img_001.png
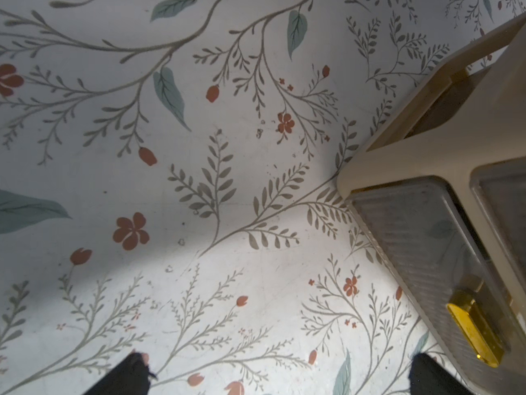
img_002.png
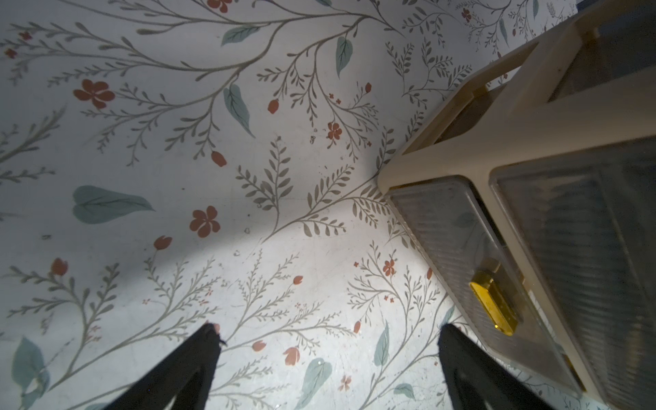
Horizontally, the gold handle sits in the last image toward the right.
